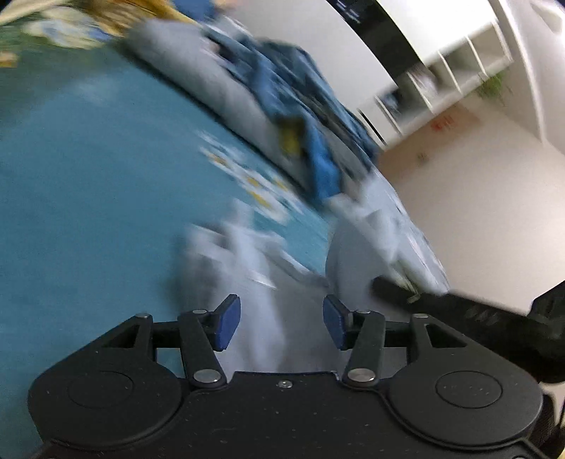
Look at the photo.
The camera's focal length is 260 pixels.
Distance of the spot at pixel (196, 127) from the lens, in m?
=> Estimated at 0.370 meters.
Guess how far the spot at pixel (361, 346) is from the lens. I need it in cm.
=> Maybe 7.4 centimeters.
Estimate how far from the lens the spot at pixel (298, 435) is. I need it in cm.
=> The depth is 4.1 centimeters.
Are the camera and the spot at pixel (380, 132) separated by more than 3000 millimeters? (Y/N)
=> N
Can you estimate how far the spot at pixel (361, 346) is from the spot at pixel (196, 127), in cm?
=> 39.4 centimeters
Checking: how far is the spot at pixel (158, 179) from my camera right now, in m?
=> I'd estimate 0.253 meters.
